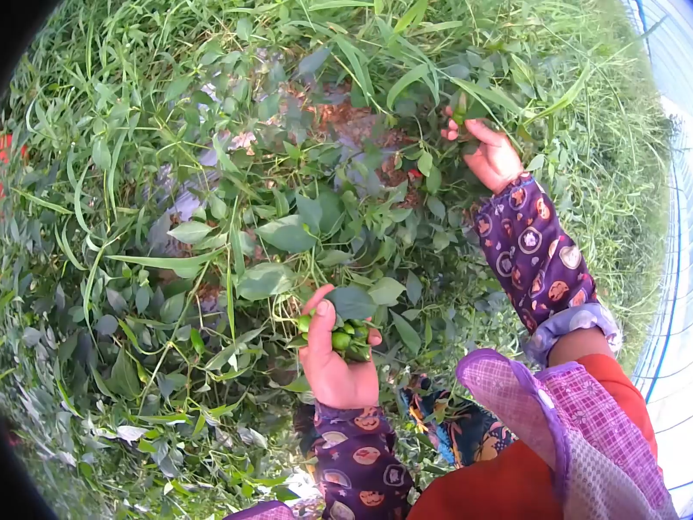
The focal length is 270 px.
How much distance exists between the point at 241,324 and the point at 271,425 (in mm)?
262

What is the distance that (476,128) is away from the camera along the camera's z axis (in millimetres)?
293

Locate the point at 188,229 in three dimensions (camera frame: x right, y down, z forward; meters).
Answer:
(-0.199, -0.038, 0.291)

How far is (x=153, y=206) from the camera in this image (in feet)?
1.55

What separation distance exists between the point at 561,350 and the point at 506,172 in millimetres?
250

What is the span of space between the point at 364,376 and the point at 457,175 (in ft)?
1.16

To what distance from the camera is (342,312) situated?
0.851 feet

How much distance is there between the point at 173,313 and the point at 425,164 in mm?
378

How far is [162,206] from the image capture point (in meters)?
0.49

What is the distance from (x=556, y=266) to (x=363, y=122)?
55.8 centimetres

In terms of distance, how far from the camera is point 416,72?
0.21 metres

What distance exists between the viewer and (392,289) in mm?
341

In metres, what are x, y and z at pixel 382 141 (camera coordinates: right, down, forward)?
(0.092, -0.318, 0.661)

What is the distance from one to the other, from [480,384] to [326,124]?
0.64 meters

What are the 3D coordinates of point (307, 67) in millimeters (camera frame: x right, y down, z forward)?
(-54, -235, 263)

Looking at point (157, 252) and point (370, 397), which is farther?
point (157, 252)

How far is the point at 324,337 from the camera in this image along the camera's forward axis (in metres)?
0.25

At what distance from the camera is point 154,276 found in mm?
484

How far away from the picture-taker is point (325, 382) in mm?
241
